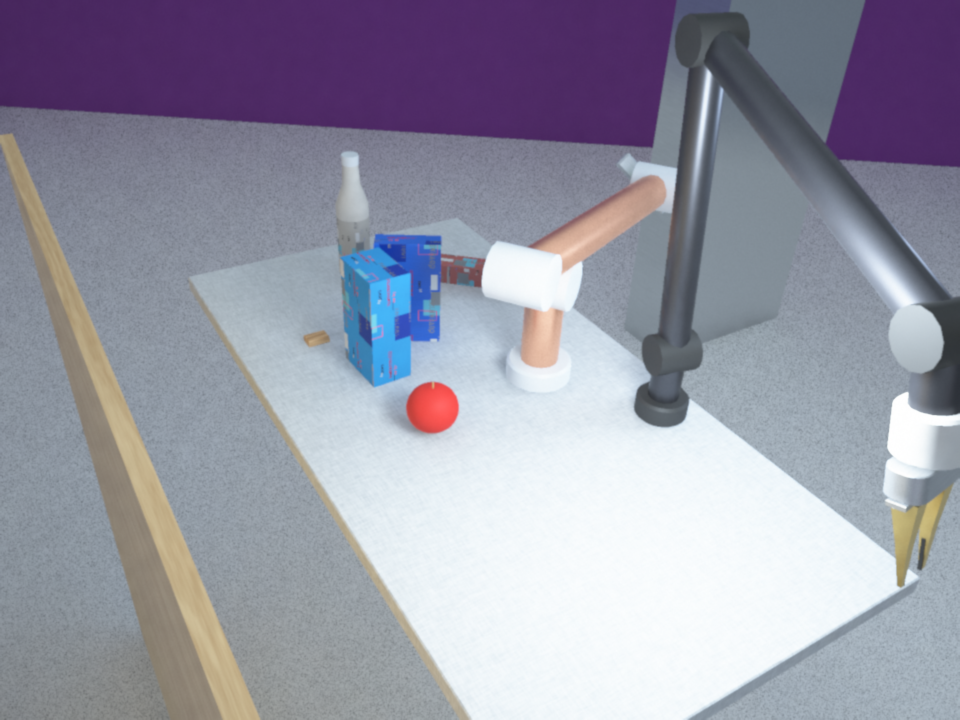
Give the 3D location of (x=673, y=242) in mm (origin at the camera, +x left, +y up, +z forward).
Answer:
(-260, 158, 1144)

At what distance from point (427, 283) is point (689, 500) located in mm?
533

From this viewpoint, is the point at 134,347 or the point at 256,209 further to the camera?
the point at 256,209

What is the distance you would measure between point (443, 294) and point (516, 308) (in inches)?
5.49

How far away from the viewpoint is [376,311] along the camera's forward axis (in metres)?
1.250

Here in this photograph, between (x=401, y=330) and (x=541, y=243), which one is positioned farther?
(x=401, y=330)

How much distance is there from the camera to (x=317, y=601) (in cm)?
209.2

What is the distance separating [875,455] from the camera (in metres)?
2.638

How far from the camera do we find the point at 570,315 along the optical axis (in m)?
1.526

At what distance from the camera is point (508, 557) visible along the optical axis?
41.26 inches

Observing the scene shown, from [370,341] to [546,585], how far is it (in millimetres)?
467

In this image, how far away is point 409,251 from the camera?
1340 mm

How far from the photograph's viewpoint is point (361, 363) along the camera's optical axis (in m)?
1.337

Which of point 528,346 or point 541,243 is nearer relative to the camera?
point 541,243

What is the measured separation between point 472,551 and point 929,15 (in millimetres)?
4424

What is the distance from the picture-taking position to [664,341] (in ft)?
3.964

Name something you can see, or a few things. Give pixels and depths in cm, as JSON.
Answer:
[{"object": "bottle", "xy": [351, 210], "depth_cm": 152.9}]

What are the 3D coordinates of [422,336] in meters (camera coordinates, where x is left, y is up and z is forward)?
(0.097, 0.040, 1.431)
